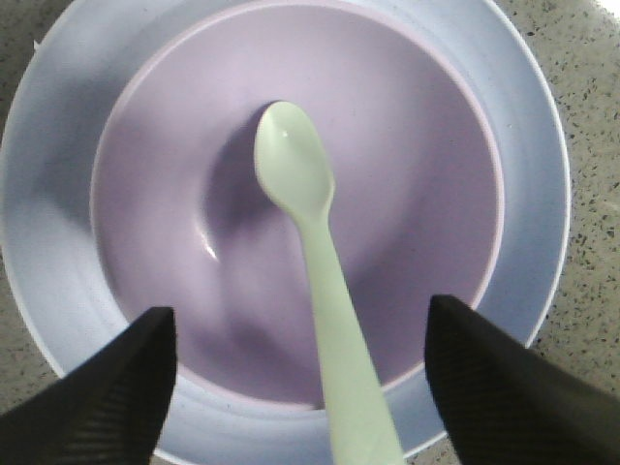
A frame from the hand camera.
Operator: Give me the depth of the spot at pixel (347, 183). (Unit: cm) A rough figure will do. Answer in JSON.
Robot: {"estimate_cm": 21}
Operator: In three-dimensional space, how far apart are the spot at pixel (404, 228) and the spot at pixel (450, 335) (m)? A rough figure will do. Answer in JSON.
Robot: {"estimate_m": 0.10}
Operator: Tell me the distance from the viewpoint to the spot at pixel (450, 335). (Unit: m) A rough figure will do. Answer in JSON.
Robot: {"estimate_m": 0.10}
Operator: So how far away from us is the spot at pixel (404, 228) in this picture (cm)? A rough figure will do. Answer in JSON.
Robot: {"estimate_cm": 20}
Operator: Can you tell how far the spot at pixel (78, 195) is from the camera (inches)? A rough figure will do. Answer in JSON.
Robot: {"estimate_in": 8}
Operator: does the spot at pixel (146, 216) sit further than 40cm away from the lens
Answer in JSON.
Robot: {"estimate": false}
